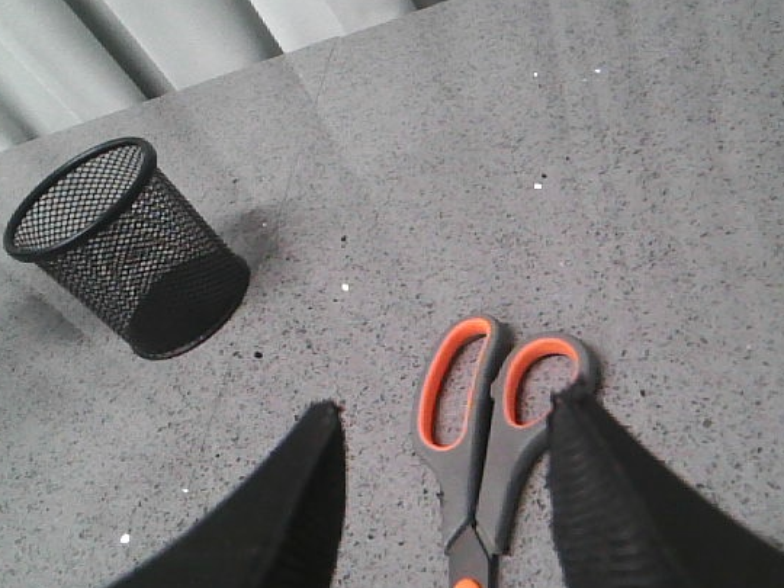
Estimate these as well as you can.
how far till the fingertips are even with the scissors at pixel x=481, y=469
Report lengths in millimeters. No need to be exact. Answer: 134 mm
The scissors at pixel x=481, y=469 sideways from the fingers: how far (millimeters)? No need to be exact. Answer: 14 mm right
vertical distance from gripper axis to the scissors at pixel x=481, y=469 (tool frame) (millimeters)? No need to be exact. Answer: 107 mm down
